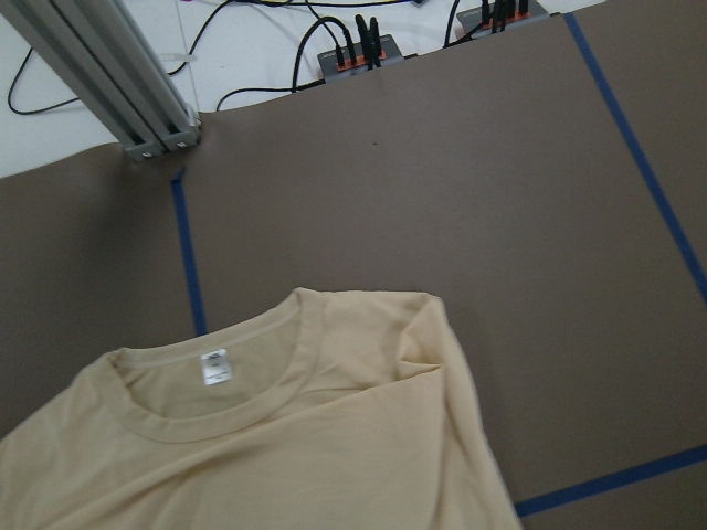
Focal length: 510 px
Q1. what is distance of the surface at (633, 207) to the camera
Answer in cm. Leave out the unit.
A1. 43.5

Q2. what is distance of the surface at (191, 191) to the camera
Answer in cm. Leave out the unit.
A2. 46.7

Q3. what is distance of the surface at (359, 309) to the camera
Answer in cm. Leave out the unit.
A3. 42.3

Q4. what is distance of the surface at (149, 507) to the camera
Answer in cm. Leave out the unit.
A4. 38.6

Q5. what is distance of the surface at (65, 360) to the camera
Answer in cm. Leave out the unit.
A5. 42.5

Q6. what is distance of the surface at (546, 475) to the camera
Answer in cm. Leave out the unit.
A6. 37.5

